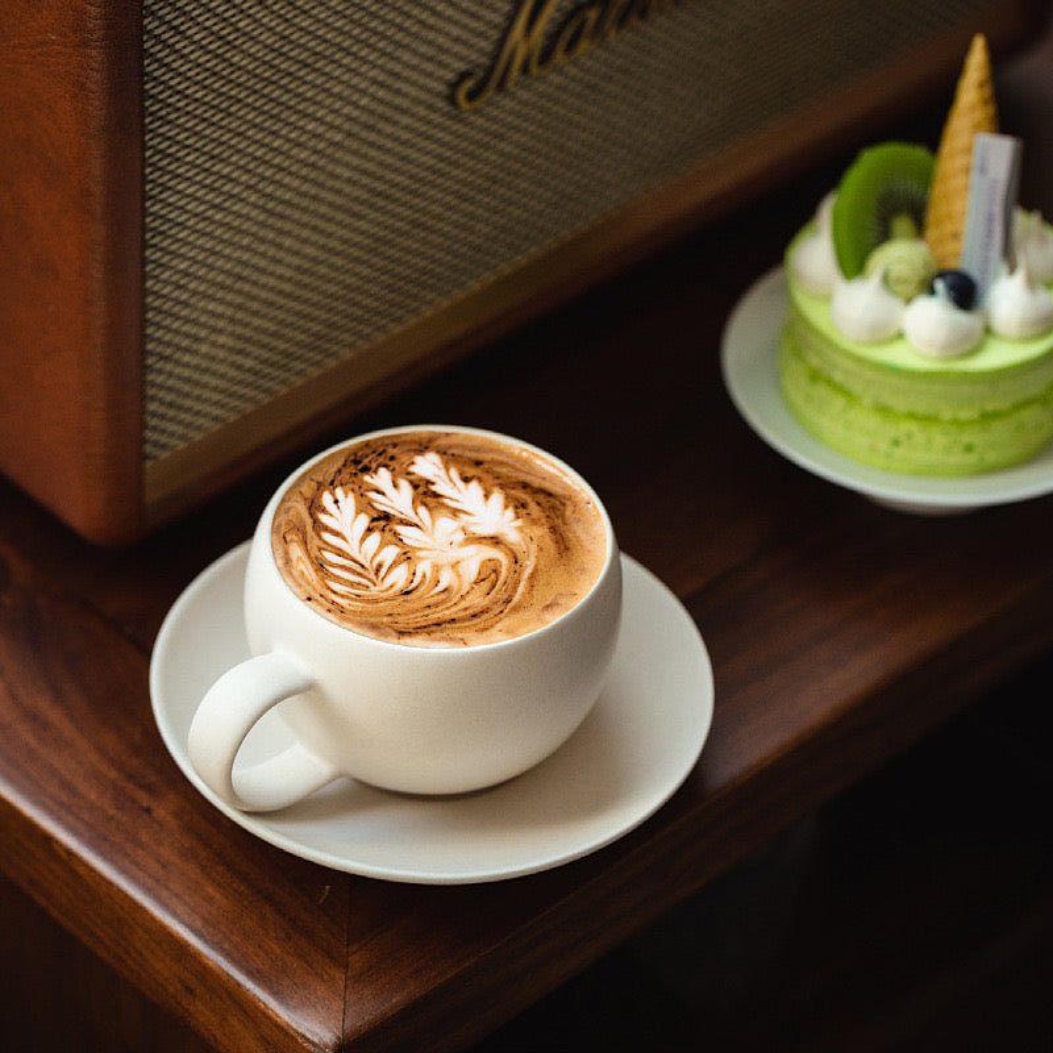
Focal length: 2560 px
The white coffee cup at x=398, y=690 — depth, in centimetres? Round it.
67 cm.
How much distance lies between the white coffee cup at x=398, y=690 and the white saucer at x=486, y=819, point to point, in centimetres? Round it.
6 cm.
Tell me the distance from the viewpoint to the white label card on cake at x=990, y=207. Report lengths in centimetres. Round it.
82 cm.
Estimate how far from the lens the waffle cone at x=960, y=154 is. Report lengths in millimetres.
835 mm.
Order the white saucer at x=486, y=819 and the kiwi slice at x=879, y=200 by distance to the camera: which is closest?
The white saucer.
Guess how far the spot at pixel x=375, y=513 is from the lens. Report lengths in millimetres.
710 mm.
